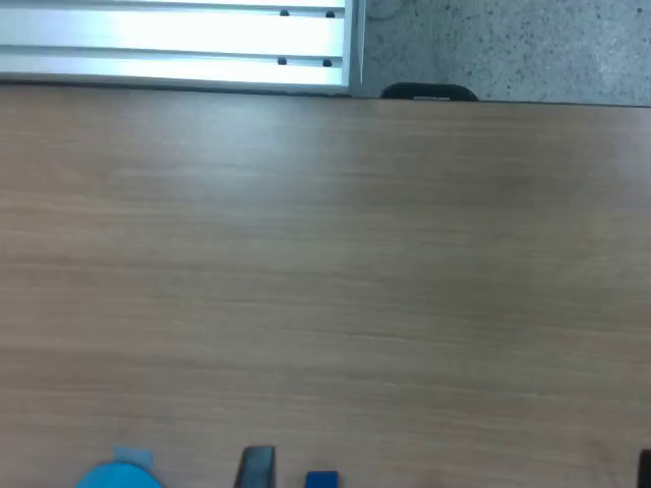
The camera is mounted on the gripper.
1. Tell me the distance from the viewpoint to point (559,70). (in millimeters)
~1160 mm
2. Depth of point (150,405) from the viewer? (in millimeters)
~513 mm
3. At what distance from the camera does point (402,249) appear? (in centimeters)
~47.9 cm
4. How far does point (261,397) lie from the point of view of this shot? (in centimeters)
~50.6 cm
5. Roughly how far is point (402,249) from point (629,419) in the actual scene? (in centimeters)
~22.1 cm
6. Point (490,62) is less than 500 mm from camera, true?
no
